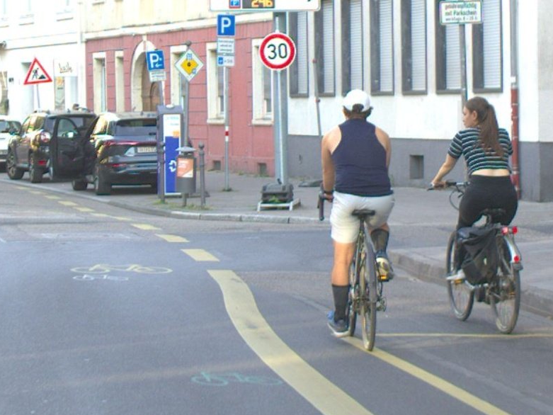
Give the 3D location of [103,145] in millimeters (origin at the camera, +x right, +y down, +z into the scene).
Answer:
(-3551, -1255, 49714)

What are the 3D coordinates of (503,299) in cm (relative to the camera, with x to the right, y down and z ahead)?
(167, 67, 1804)

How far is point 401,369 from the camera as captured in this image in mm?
14570

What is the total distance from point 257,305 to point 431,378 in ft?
16.7

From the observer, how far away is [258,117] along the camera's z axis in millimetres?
55467

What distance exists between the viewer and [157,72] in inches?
2506

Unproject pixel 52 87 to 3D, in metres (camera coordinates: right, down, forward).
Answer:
(-6.98, -3.71, 75.39)

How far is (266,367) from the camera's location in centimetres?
1465

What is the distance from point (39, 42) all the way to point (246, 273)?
53.2 m

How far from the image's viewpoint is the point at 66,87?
7278 centimetres

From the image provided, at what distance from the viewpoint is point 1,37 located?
7884 centimetres

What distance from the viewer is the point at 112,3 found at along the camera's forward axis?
224ft

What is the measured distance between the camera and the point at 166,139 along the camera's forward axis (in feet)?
153

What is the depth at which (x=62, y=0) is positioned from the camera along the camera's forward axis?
73200 millimetres
